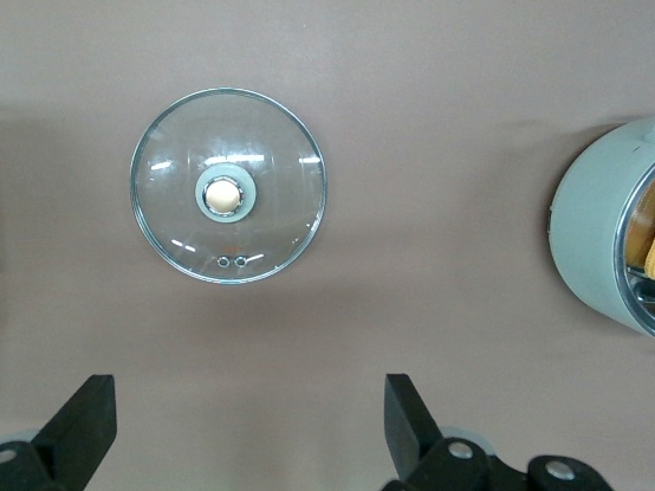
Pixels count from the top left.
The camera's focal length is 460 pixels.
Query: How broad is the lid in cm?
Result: 23.8 cm
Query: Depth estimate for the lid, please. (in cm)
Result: 51.1 cm
